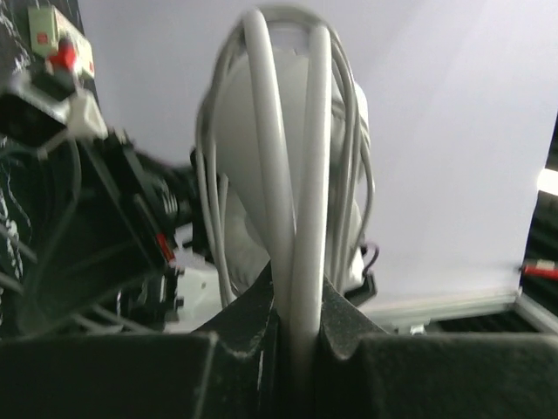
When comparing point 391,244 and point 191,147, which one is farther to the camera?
point 391,244

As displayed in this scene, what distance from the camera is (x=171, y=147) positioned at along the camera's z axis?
2.576 feet

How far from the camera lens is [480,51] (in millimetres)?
753

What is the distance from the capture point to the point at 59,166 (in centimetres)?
23.8

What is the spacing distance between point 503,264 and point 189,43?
89.7 cm

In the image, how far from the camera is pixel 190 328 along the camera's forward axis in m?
0.550

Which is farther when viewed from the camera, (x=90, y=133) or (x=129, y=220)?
(x=90, y=133)

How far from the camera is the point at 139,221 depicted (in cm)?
24.5

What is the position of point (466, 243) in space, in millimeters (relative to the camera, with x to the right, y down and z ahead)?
(460, 85, 895)

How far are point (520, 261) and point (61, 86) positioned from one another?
1036 millimetres

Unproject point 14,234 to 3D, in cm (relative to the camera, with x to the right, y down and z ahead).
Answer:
(-29.7, 2.8, 43.8)

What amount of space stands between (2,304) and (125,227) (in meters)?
0.269

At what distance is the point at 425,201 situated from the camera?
851 millimetres

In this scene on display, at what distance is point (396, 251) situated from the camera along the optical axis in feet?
2.904

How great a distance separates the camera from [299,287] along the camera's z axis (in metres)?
0.092

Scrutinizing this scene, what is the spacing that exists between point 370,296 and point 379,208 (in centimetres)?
35.8

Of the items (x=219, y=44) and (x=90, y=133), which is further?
(x=219, y=44)
